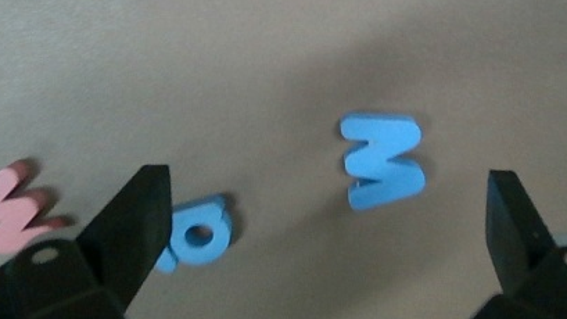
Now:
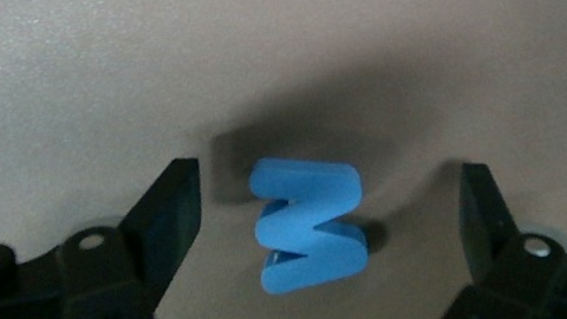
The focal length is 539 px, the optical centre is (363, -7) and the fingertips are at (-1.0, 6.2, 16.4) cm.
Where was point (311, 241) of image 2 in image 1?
[385, 170]
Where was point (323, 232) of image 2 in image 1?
[393, 163]
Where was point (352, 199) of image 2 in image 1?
[414, 139]
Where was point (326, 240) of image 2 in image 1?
[395, 169]
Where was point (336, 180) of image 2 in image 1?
[402, 126]
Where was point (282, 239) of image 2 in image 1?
[364, 169]
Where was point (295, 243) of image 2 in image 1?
[373, 172]
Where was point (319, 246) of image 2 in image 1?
[390, 174]
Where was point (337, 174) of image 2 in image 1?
[402, 122]
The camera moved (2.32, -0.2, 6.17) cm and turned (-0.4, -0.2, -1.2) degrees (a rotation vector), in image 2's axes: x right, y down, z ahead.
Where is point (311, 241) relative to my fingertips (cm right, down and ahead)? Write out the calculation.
Same point in image 1: (385, 170)
Lens distortion: small
Without the rotation = (385, 170) rotated by (0.4, 0.2, 1.2) degrees = (383, 166)
Shift in y = 166 − 241 = -75 px
Pixels from centre = 166 − (-7) = 173 px
Depth = (focal length × move down − pixels from centre × move ahead) ÷ shift = (539 × (-0.2) − 173 × 6.17) ÷ (-75) = (-107.8 − 1067.41) ÷ (-75) = -1175.21 ÷ (-75) = 15.7 cm
Right of the camera = (x − centre x) × depth ÷ focal length = (311 − 363) × 15.7 ÷ 539 = -1.5 cm
Down from the camera = (y − centre y) × depth ÷ focal length = (241 − (-7)) × 15.7 ÷ 539 = 7.2 cm
From the fingertips = (right, down, depth) − fingertips = (-1.5, 7.2, 15.7) − (-1.0, 6.2, 16.4) = (-0.5, 1.0, -0.7) cm
If I closed now, would that point be between the fingertips? yes
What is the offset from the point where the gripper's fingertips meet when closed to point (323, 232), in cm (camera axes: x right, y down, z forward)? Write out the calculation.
Same point in image 1: (393, 163)
Lens distortion: small
Without the rotation = (393, 163) rotated by (0.4, 0.2, 1.2) degrees = (391, 160)
Shift in y = 160 − 232 = -72 px
Pixels from centre = 160 − (-7) = 167 px
Depth = (focal length × move down − pixels from centre × move ahead) ÷ shift = (539 × (-0.2) − 167 × 6.17) ÷ (-72) = (-107.8 − 1030.39) ÷ (-72) = -1138.19 ÷ (-72) = 15.8 cm
Right of the camera = (x − centre x) × depth ÷ focal length = (323 − 363) × 15.8 ÷ 539 = -1.2 cm
Down from the camera = (y − centre y) × depth ÷ focal length = (232 − (-7)) × 15.8 ÷ 539 = 7.0 cm
From the fingertips = (right, down, depth) − fingertips = (-1.2, 7.0, 15.8) − (-1.0, 6.2, 16.4) = (-0.2, 0.8, -0.6) cm
If I closed now, would that point be between the fingertips? yes
